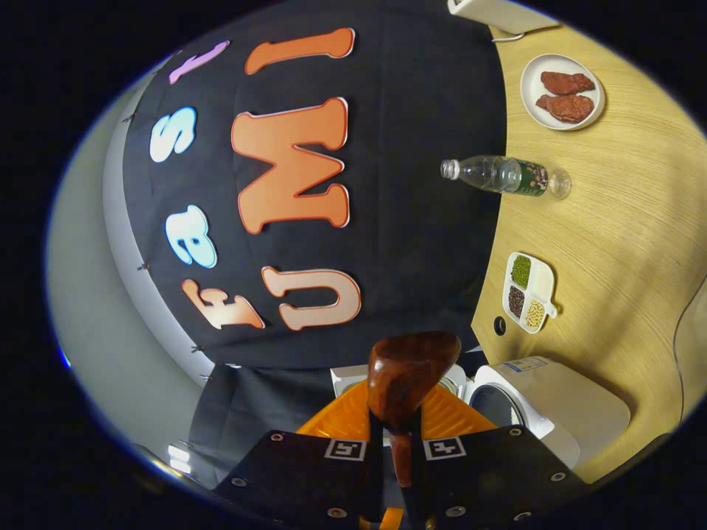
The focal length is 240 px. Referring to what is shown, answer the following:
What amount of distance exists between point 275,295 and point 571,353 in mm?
850

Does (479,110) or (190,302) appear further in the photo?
(190,302)

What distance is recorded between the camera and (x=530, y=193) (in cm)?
27.7

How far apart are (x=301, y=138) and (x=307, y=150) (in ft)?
0.14

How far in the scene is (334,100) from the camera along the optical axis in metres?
0.43

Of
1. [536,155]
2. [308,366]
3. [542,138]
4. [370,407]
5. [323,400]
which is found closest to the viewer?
[370,407]

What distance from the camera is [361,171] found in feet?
1.76

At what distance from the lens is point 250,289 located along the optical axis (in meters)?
0.78

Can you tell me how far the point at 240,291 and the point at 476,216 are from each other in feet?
2.73

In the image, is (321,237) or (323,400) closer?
(321,237)

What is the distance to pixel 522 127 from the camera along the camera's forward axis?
12.96 inches

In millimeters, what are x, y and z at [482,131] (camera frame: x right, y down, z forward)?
(308, -393, 441)

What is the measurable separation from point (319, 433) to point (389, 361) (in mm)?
51

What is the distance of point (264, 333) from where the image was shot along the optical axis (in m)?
0.93

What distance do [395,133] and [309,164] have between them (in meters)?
0.22

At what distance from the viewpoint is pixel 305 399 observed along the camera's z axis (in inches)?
34.25

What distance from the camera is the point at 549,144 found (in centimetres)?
26.6

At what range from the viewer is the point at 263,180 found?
55.4cm

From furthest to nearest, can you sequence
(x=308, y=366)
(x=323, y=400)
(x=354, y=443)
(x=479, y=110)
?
(x=308, y=366)
(x=323, y=400)
(x=479, y=110)
(x=354, y=443)

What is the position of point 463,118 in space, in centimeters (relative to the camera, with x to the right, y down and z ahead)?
(25.0, -41.6, 42.9)

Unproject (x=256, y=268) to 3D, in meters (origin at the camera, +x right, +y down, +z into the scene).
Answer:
(-0.316, 0.011, 0.723)

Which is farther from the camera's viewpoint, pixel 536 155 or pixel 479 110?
pixel 479 110

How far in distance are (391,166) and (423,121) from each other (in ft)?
0.52
